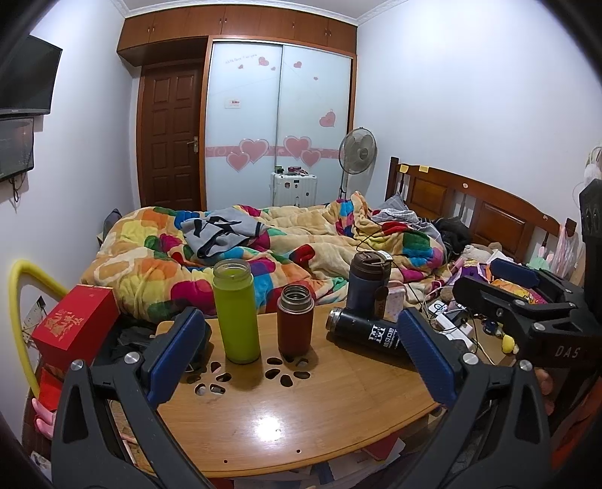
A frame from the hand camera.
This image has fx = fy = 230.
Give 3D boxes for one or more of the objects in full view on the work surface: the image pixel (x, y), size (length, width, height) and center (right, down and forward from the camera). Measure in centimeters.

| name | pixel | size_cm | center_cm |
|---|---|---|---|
| dark red bottle | [296, 303] | [5.4, 4.0, 12.5] | [-1.1, 13.8, 37.4] |

